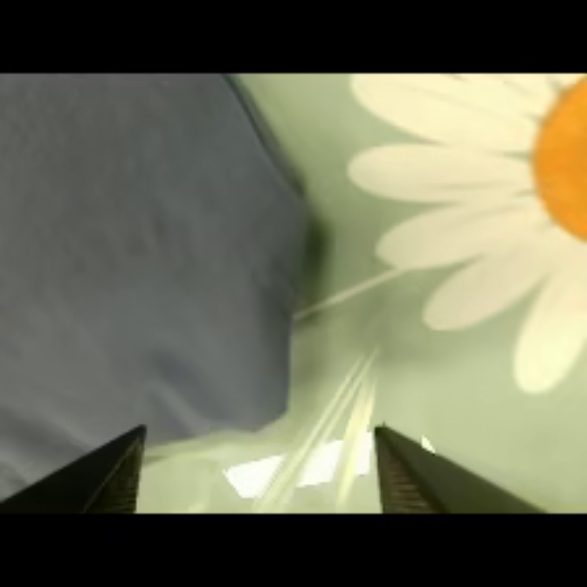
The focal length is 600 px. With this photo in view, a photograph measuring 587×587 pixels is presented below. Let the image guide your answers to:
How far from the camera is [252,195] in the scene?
18.8 cm

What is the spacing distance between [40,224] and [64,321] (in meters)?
0.04

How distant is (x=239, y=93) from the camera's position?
173 millimetres

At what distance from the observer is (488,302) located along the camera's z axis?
0.557ft

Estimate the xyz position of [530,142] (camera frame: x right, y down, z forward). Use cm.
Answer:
(6.6, -4.4, 14.4)

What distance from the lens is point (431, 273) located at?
17.4cm

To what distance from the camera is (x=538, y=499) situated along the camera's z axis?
0.640ft

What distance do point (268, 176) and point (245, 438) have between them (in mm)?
112

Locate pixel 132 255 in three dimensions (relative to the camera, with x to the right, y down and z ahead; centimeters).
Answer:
(-4.6, -2.7, 22.5)

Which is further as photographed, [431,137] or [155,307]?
[155,307]

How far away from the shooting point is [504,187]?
0.15 m

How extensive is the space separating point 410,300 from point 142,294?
0.10m

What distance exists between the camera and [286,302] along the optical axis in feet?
0.66

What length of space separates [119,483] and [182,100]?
0.377 ft

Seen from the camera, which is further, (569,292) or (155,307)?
(155,307)

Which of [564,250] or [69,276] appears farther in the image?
[69,276]

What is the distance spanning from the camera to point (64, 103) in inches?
8.12

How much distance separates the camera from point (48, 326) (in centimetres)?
27.3

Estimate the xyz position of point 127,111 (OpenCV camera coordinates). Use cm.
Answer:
(-4.1, -7.0, 19.5)

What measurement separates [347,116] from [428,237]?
40mm

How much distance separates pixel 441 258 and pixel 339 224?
0.102ft
